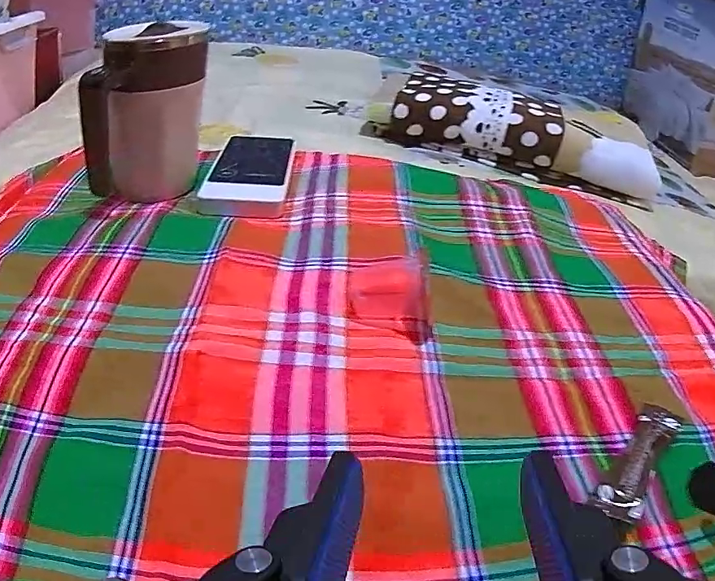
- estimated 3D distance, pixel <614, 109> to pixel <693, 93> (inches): 15.2
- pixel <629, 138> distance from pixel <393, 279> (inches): 28.3
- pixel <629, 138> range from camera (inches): 31.1
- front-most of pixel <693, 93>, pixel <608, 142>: pixel <608, 142>
